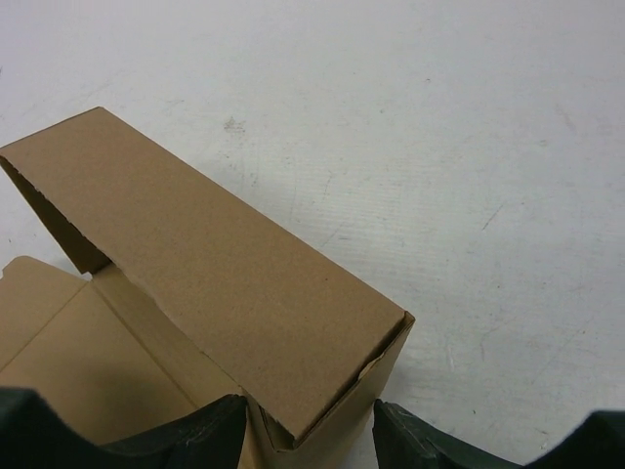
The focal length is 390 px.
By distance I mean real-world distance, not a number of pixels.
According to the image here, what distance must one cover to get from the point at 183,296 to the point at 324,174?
0.360 ft

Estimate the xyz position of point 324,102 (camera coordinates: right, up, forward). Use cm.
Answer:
(0.8, 7.1, 20.7)

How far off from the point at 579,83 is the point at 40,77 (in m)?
0.32

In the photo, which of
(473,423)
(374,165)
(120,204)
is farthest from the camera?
(374,165)

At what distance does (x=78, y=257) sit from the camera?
7.69 inches

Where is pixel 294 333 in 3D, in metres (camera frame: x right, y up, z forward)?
(-0.004, -0.028, 0.107)

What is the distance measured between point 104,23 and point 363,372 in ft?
0.91

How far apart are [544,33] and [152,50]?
0.22m

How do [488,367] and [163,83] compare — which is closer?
[488,367]

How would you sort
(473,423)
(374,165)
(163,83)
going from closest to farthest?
(473,423) < (374,165) < (163,83)

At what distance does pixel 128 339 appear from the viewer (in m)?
0.19

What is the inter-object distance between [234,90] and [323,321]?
161mm

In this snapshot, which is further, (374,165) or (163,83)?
(163,83)

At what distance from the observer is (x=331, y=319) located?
11.1 centimetres

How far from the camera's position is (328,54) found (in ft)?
0.70

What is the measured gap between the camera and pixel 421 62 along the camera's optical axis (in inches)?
7.86

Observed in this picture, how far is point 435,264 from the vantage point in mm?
178

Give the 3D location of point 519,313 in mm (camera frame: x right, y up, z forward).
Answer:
(91, -35, 166)

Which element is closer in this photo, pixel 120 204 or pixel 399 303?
pixel 120 204

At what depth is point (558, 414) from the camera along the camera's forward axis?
6.12 inches

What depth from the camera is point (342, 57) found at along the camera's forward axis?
0.21 metres

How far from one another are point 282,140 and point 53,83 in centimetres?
17.0

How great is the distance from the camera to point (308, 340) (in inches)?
4.19
